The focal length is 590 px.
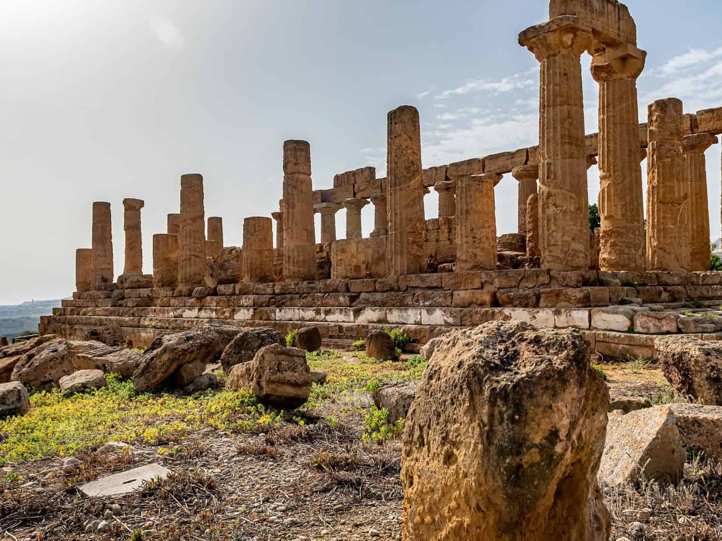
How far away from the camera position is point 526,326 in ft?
8.01

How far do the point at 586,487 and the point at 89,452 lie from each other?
4076 millimetres

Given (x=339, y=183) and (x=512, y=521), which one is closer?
(x=512, y=521)

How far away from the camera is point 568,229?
11260 millimetres

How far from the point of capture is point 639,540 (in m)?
2.85

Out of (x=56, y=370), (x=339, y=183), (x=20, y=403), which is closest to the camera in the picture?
(x=20, y=403)

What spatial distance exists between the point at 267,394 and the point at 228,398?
58 cm

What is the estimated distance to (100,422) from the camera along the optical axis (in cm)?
628

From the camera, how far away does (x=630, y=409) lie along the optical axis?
196 inches

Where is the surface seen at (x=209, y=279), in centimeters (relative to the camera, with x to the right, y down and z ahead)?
(-483, 30, 1960)

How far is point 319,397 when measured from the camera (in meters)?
7.13

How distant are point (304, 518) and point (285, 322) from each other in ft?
39.5

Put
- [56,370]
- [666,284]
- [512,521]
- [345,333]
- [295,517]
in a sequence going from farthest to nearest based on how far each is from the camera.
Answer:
1. [345,333]
2. [666,284]
3. [56,370]
4. [295,517]
5. [512,521]

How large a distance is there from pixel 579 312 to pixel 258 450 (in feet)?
21.8

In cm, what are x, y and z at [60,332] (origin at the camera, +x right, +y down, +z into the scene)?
(-1194, 247, 2470)

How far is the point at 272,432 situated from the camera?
537cm

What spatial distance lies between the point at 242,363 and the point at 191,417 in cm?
115

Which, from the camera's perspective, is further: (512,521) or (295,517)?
(295,517)

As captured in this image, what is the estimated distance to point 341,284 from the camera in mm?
15066

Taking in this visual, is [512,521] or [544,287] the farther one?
[544,287]

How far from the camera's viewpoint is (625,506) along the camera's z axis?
3.19m

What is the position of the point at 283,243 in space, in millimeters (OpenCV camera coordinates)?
(-2247, -783, 17787)

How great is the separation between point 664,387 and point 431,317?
238 inches
